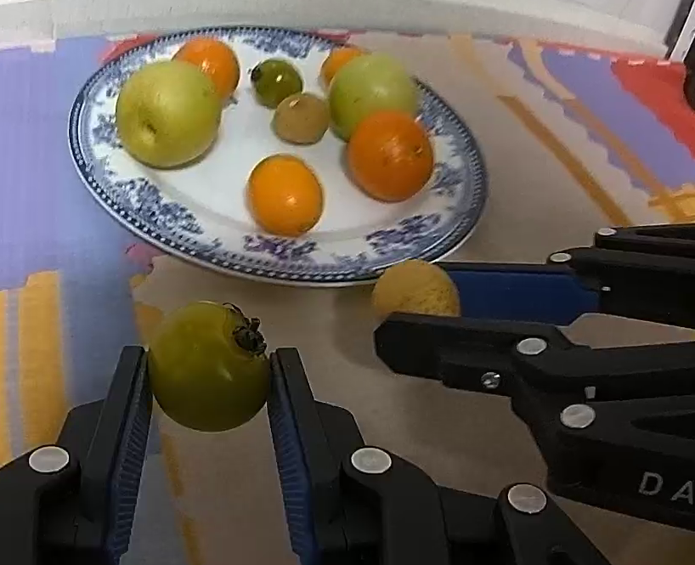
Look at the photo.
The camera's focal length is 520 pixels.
The camera sees the point at x=51, y=398 at a depth of 6 in.
The camera sees the point at x=43, y=347 at a depth of 6 in.
The camera sees the point at x=334, y=541 at a depth of 3 in.
